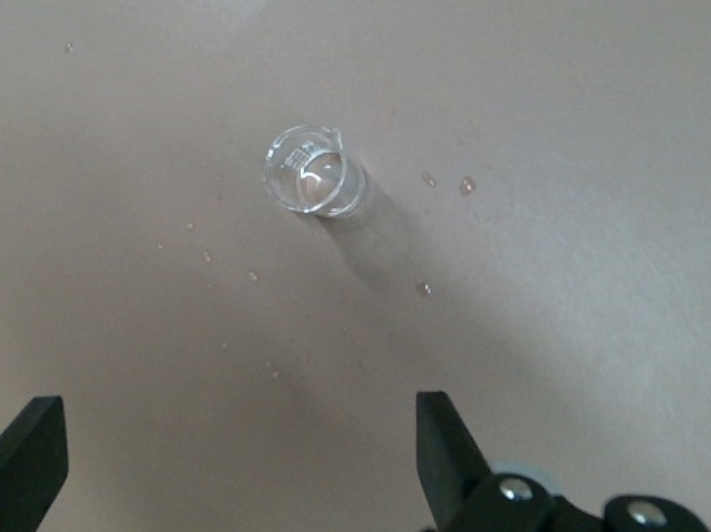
[request] Am I to the right of the cup, meaning I should slide left?
[reply] nope
[request] wrist view, how much up or down to line the jaws with the cup? [cm]
[reply] The TCP, moving up or down in the tool frame to center on the cup, needs to go 3.4 cm up.
[request] How much farther forward along the approach axis is the cup than the fingertips? [cm]
[reply] Along the tool axis, the cup sits beyond the tool tip by 23.9 cm.
